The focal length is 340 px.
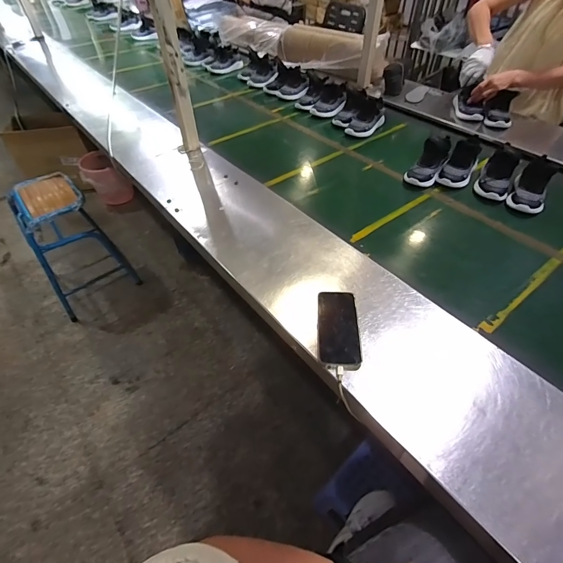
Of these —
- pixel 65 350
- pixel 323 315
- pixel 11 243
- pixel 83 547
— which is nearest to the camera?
pixel 323 315

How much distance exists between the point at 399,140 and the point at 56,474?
5.403ft

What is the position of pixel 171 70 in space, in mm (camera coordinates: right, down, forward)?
(-289, -553, 883)

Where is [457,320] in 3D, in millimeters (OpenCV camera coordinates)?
(332, 74, 633)

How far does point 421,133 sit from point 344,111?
11.96 inches

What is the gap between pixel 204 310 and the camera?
58.89 inches

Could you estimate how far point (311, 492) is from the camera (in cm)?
108.8

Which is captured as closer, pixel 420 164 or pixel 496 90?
pixel 420 164

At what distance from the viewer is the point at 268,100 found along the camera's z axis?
1.404 metres

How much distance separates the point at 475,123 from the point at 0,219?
2.308 meters

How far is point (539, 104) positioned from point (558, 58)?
134 mm

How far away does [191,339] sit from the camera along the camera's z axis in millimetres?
1400

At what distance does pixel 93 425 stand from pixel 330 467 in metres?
0.837

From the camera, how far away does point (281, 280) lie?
0.715 meters

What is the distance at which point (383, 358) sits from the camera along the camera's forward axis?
0.591 meters

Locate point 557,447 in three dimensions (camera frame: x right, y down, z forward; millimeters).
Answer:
(396, 238, 481)

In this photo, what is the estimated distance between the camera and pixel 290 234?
807 mm

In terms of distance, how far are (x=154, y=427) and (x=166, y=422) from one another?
4.2cm

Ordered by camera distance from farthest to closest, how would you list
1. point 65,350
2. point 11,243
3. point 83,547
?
point 11,243 > point 65,350 > point 83,547

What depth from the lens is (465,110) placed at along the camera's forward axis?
116.8 centimetres

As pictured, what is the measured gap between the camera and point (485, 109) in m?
1.136

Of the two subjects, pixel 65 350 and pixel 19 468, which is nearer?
pixel 19 468

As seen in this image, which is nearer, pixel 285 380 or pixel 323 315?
pixel 323 315
